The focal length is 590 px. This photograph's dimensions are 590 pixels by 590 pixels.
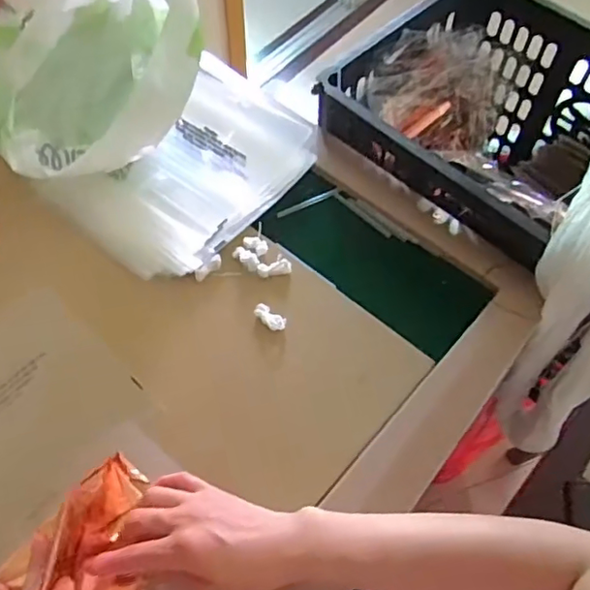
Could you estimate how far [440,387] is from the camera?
52.2 centimetres

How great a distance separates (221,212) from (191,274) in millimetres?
84

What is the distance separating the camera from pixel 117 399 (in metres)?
0.518

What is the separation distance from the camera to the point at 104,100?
2.128 ft

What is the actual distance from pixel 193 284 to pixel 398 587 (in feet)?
1.055

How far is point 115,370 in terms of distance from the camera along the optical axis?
53.0cm

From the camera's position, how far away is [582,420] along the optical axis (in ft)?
2.744

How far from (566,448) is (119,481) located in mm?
625

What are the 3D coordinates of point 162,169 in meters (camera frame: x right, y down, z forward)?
(-0.148, -0.138, 0.655)

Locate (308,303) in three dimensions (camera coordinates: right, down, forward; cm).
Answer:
(1.2, 1.0, 56.8)

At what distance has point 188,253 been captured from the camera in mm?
588

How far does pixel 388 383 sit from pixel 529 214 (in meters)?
0.224

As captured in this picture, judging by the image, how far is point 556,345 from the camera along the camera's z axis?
23.87 inches

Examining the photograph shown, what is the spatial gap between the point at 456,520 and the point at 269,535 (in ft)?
0.440

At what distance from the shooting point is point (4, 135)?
56.2 cm

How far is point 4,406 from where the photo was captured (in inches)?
20.02

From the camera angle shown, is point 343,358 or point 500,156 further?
point 500,156

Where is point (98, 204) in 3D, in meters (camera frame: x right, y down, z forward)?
(-0.211, -0.095, 0.626)

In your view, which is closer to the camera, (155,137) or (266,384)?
(266,384)

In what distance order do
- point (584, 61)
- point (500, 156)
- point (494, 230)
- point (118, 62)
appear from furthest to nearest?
point (500, 156)
point (584, 61)
point (118, 62)
point (494, 230)

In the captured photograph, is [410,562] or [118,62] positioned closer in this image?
[410,562]

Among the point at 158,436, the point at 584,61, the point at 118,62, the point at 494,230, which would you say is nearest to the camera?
the point at 158,436

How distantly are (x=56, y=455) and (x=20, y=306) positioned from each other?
6.15 inches
